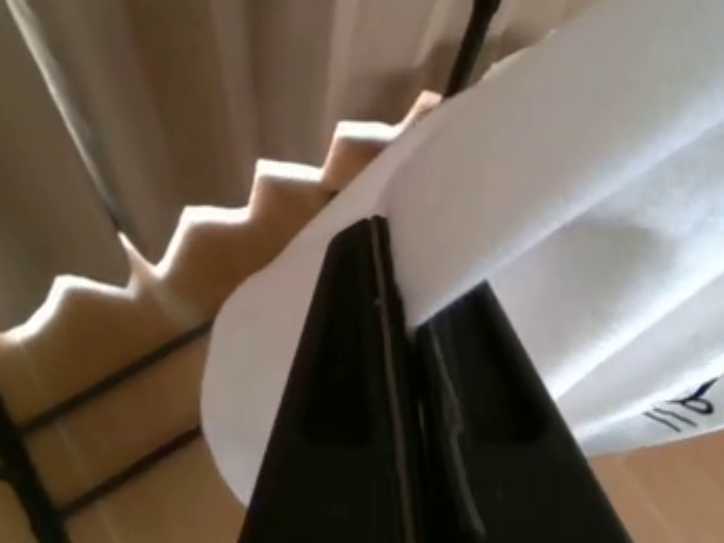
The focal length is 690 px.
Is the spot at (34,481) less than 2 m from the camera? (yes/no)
Yes

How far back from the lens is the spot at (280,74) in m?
Around 1.079 m

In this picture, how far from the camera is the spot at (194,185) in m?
Around 1.194 m

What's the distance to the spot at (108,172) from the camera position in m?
Around 0.973 m

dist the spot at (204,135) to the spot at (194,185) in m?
Around 0.150 m

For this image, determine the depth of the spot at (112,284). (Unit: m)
Around 1.260 m

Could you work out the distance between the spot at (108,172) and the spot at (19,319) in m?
Around 0.405 m

